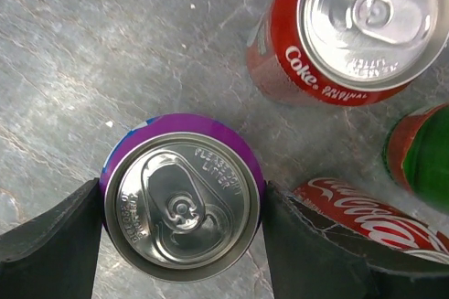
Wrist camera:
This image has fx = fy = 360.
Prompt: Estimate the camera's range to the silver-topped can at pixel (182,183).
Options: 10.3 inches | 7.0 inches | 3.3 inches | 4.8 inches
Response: 4.8 inches

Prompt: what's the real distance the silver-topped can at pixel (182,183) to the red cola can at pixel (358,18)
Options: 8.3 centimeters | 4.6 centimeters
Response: 8.3 centimeters

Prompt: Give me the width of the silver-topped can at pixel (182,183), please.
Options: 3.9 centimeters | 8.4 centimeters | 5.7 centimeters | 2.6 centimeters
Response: 5.7 centimeters

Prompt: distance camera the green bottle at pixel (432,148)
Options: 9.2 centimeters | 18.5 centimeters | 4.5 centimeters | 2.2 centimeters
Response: 18.5 centimeters

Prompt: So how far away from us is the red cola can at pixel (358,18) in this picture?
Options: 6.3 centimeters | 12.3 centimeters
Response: 12.3 centimeters

